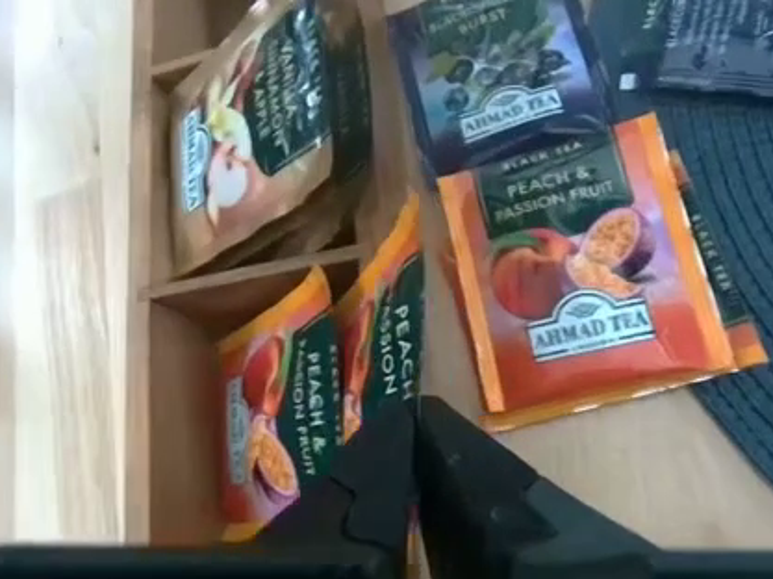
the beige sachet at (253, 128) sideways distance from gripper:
left 1.5 inches
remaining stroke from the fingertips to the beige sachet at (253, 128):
3.0 inches
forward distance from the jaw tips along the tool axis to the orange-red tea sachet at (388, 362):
1.0 inches
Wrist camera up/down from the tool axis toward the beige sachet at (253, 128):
up
